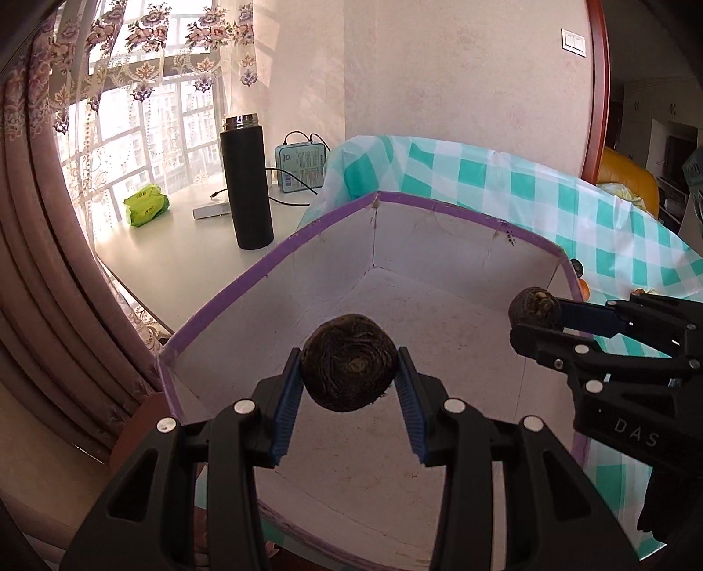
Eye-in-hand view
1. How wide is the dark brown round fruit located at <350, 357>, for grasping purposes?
Approximately 1.6 inches.
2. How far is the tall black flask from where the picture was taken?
Approximately 12.4 inches.
